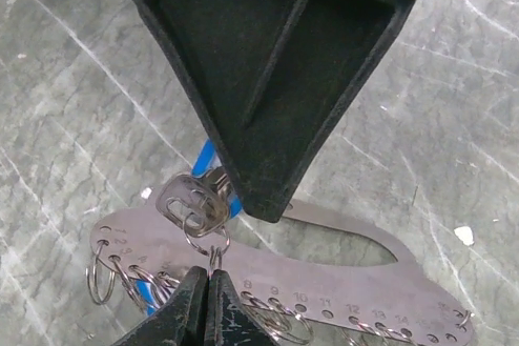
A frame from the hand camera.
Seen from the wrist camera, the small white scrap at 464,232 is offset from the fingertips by 12.1cm to the right.
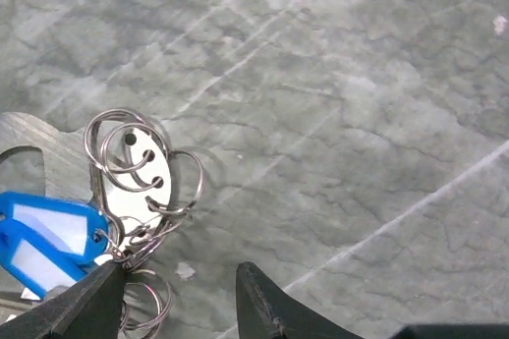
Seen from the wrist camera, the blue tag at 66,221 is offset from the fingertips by 4.1cm to the left.
